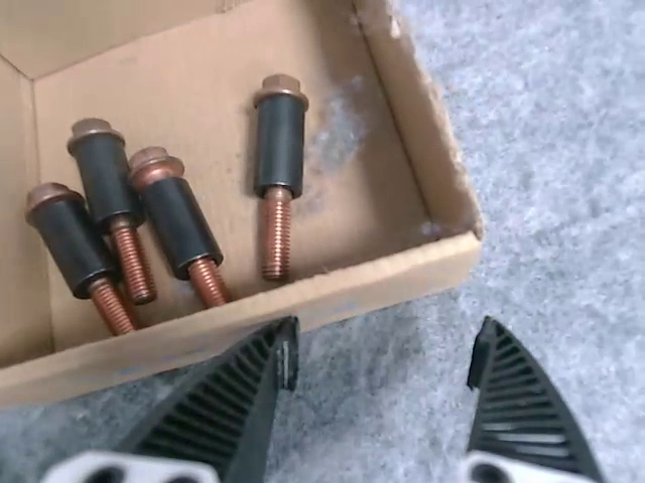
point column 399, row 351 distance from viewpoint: 149 mm
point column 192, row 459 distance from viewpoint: 78 mm
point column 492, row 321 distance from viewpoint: 116 mm
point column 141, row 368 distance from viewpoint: 138 mm
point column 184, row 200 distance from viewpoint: 161 mm
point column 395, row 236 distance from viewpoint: 160 mm
